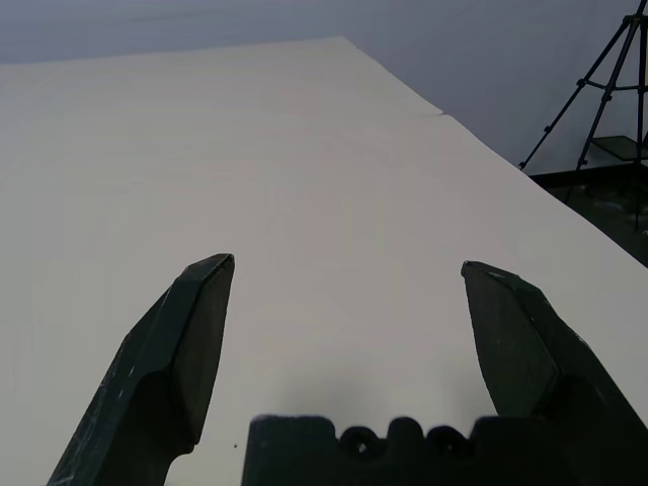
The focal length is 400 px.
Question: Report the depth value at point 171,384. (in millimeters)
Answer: That's 71 millimeters.

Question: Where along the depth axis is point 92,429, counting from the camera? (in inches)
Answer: About 2.4 inches from the camera.

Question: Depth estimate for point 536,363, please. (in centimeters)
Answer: Somewhere near 8.1 centimeters.

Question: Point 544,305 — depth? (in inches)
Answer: Roughly 3.6 inches from the viewpoint.

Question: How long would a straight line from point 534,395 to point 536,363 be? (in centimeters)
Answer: They're about 0.6 centimeters apart.

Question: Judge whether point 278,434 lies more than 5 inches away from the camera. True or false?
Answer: False

